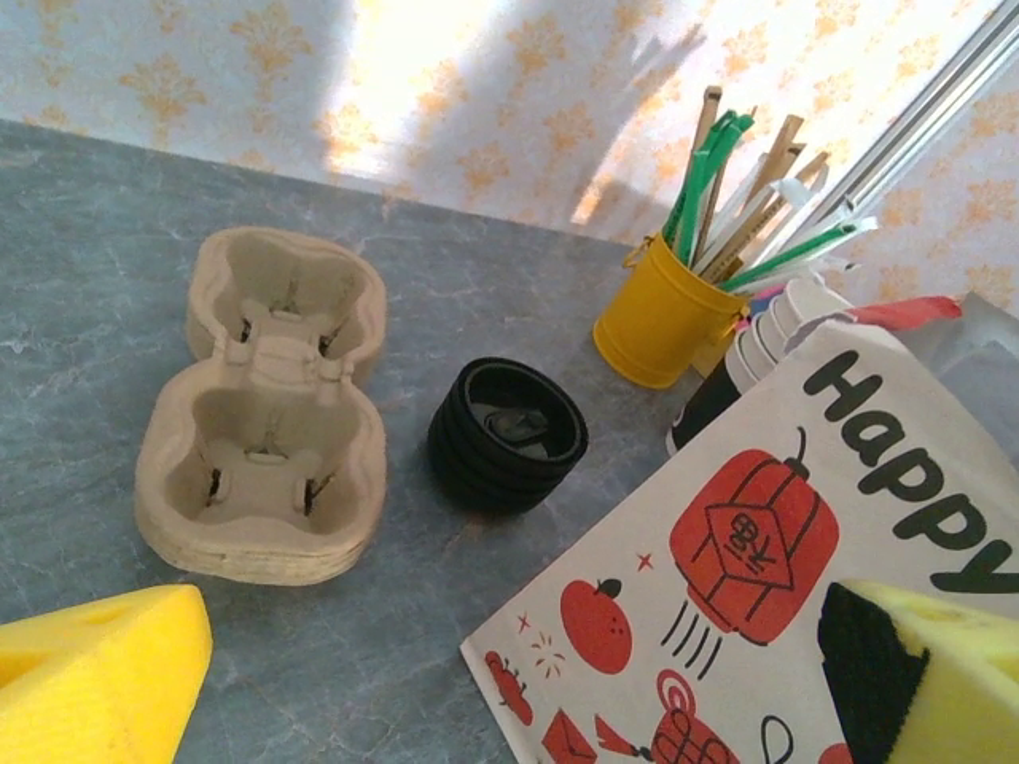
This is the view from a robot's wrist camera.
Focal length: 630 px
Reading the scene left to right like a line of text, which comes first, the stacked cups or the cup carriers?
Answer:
the cup carriers
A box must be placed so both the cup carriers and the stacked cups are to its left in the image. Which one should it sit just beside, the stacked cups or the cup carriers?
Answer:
the stacked cups
